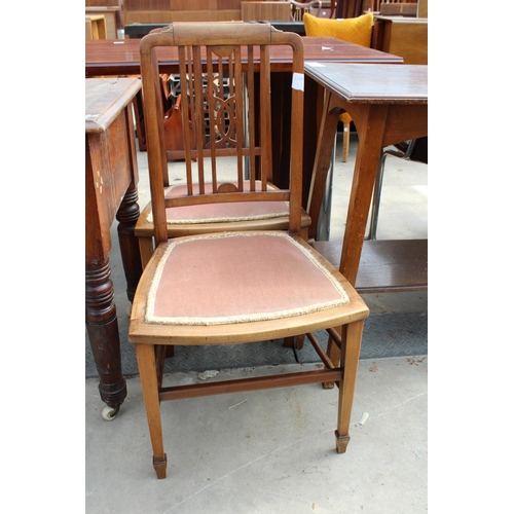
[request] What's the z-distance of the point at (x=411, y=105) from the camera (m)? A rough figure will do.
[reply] Approximately 1.68m.
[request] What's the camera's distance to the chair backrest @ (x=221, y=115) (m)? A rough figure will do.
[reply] About 1.79m.
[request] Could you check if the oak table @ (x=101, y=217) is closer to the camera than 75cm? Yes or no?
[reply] no
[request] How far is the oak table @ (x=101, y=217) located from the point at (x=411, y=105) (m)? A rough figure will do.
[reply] It's about 0.74m.
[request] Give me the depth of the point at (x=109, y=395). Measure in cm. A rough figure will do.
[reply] It's about 184cm away.
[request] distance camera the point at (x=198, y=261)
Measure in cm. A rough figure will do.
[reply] It's 171cm away.
